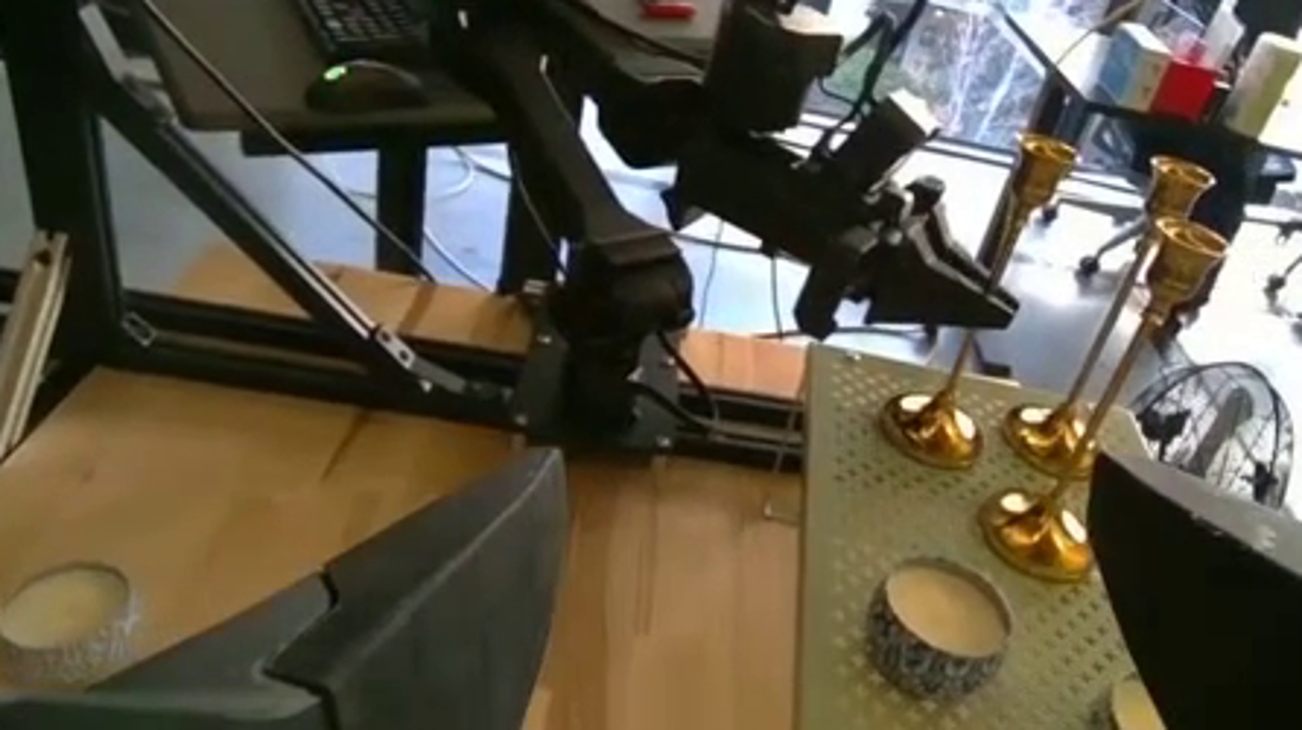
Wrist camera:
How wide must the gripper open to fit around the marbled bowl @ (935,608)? 2.5 inches
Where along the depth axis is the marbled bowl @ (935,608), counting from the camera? 16.6 inches
